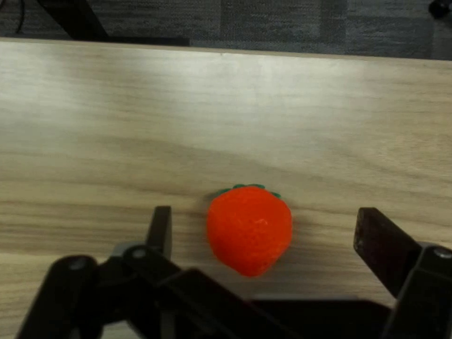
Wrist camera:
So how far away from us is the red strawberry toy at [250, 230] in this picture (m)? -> The red strawberry toy at [250, 230] sits about 0.17 meters away.
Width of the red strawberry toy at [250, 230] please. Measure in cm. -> It's about 4 centimeters across.
